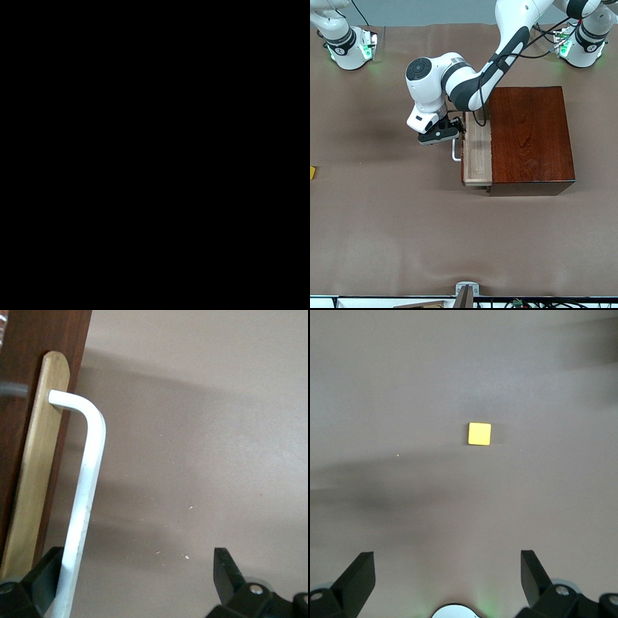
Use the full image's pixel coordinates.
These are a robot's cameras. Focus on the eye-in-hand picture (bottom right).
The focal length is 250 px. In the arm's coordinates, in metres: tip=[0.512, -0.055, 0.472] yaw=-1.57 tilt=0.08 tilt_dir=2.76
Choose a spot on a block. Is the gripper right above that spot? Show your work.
Block: at (480, 432)
Where the gripper would land: (463, 452)
Offset right in the image ≈ 0.039 m
Offset up in the image ≈ 0.053 m
Image right, in the arm's axes = (cos(yaw), sin(yaw)) = (cos(-1.57), sin(-1.57)) = (0.001, -1.000)
Image up, in the arm's axes = (-sin(yaw), cos(yaw)) = (1.000, 0.001)
Move = offset right × image right + offset up × image up = 0.039 × (0.001, -1.000) + 0.053 × (1.000, 0.001) = (0.053, -0.039) m
Goal = tip + move = (0.512, -0.055) + (0.053, -0.039) = (0.565, -0.094) m
Distance to move = √(0.053² + (-0.039)²) = 0.066 m
Lined up (within 0.02 m)? 0.066 ≥ 0.02, so no
